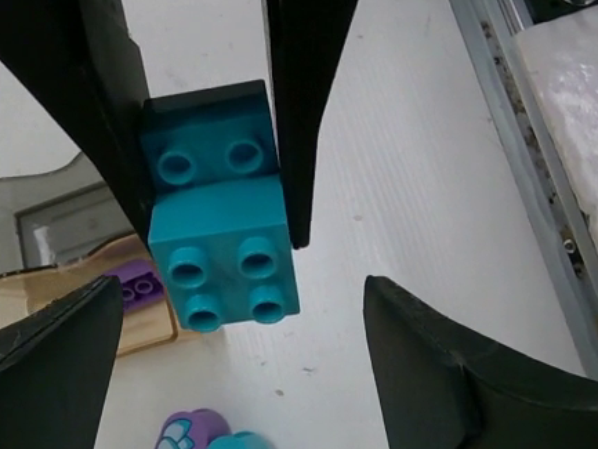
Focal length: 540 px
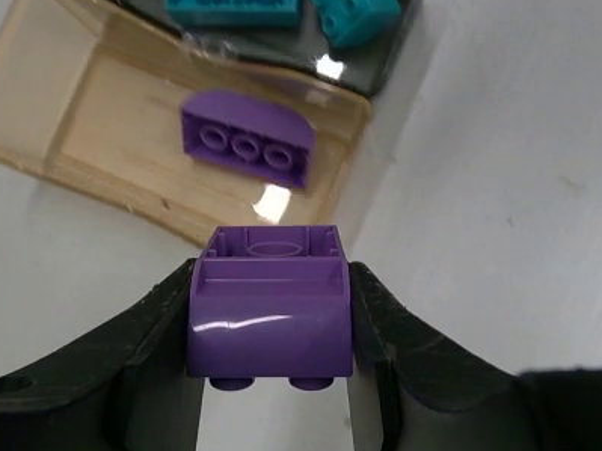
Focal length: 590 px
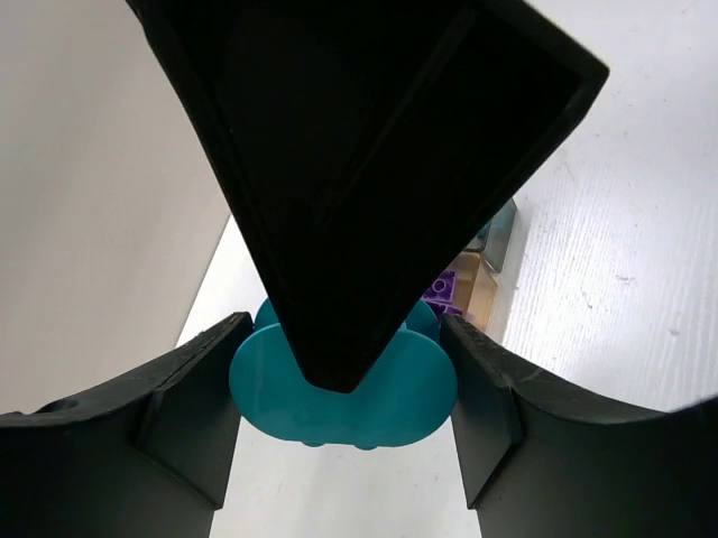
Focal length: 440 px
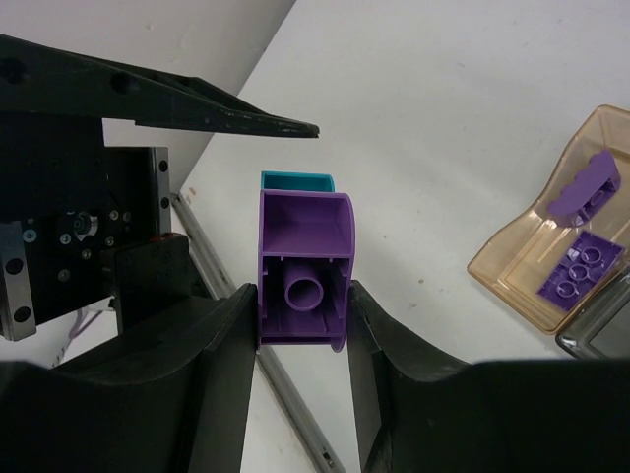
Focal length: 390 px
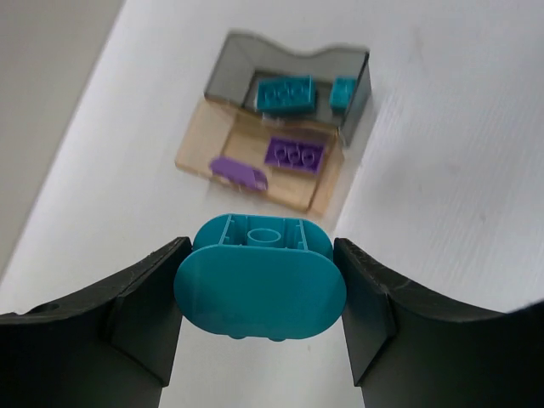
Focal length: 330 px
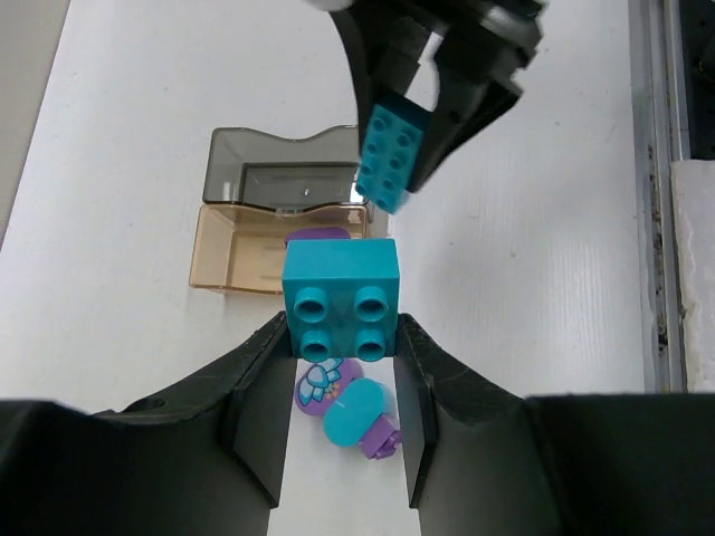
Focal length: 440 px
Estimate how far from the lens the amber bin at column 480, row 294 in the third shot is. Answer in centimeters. 39.4 centimeters.
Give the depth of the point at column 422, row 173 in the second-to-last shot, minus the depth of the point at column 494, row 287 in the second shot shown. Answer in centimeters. 4.3 centimeters.
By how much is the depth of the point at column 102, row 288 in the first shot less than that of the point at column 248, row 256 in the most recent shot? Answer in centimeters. 32.7 centimeters.
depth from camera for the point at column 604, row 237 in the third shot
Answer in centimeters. 37.5 centimeters.
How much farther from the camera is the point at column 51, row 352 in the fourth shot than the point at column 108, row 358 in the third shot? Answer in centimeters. 38.7 centimeters.
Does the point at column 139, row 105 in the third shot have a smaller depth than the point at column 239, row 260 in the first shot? No.
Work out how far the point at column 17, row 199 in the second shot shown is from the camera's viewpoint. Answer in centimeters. 30.8 centimeters.
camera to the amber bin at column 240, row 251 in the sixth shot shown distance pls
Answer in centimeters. 46.4 centimeters.
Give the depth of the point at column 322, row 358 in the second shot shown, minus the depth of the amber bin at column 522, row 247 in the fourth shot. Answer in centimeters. -24.1 centimeters.
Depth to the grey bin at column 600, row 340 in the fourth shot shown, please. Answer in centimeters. 30.1 centimeters.
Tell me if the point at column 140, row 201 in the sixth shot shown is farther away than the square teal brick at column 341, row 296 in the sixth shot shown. Yes.
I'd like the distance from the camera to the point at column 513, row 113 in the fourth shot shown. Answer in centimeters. 39.0 centimeters.
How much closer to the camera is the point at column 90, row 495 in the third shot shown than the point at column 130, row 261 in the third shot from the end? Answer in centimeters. 13.1 centimeters.
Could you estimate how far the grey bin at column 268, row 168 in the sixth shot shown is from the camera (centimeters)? 48.3 centimeters.
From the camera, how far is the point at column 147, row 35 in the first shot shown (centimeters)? 47.9 centimeters.
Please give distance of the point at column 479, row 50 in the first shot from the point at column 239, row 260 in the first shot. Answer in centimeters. 37.3 centimeters.
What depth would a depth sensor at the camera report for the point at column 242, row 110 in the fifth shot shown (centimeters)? 34.8 centimeters.
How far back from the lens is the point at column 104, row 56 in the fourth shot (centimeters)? 66.0 centimeters.
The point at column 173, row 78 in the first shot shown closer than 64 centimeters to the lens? Yes.
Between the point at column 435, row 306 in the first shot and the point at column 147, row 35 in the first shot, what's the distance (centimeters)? 33.9 centimeters.
